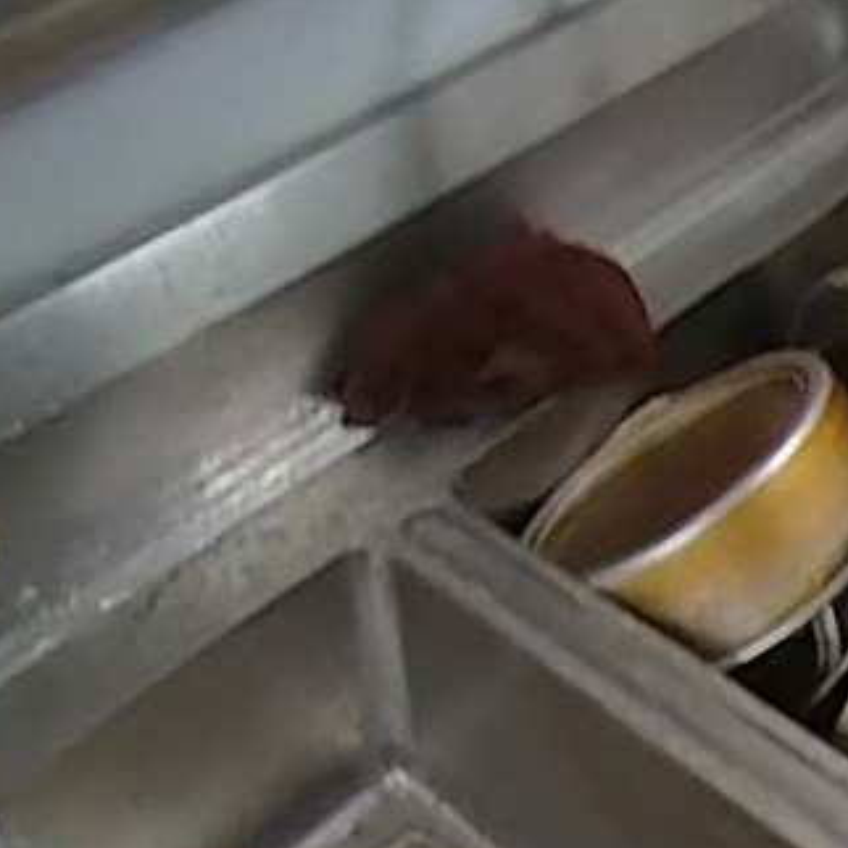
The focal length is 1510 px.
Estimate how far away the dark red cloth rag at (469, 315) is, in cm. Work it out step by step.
Edge pixels: (324, 388), (633, 280)
True span ≈ 18.0 cm
Span in the image = sqrt((633 - 324)^2 + (388 - 280)^2) = 327 px
Distance = focal length * true span / span in the image = 1510 * 18.0 / 327 = 83.1 cm
